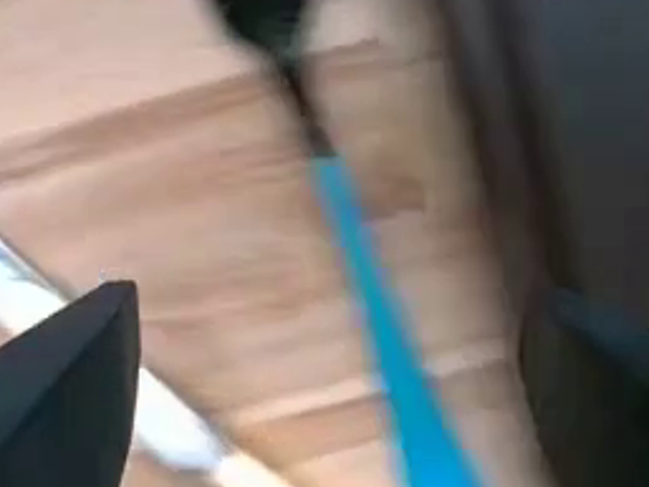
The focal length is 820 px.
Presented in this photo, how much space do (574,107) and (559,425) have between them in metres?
0.116

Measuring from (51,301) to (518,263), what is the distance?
0.114 metres

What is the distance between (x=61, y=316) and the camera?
92 mm

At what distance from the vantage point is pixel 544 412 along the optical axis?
101mm

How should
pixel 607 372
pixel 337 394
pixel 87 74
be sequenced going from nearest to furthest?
1. pixel 607 372
2. pixel 87 74
3. pixel 337 394

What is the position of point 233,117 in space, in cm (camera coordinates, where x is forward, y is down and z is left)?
(19.4, -3.0, 2.2)

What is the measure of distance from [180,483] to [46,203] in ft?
0.266

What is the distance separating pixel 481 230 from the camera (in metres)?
0.205

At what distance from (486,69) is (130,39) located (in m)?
0.082

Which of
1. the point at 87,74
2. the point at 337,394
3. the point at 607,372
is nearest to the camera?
the point at 607,372

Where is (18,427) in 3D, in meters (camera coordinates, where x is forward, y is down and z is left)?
(0.067, 0.015, 0.025)

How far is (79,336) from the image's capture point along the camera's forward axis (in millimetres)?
86

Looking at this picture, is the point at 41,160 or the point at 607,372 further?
the point at 41,160

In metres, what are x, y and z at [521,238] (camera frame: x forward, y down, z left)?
(0.196, -0.002, -0.046)

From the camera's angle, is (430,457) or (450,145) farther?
(430,457)

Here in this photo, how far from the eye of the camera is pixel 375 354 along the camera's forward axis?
0.212m

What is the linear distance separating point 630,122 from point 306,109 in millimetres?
77

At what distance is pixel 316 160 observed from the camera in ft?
0.647

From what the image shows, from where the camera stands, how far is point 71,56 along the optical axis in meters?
0.187

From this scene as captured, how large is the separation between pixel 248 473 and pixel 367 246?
66 millimetres

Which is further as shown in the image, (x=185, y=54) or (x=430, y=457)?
(x=430, y=457)

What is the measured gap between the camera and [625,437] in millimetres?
85

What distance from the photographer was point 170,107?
192 millimetres
